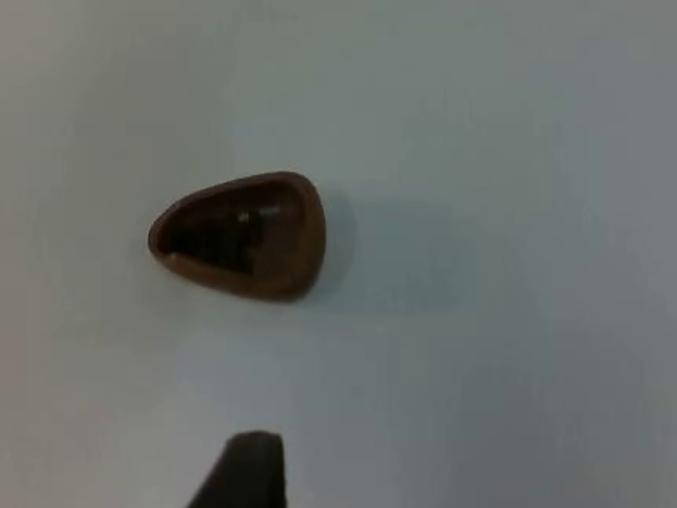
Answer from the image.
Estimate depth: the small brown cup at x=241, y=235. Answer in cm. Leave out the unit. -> 51.4
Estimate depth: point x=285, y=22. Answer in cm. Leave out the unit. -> 60.9
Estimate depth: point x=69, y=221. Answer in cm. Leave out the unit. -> 53.8
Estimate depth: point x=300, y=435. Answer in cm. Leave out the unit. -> 46.7
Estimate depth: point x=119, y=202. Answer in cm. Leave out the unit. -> 54.3
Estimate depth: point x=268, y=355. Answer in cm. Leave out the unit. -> 48.9
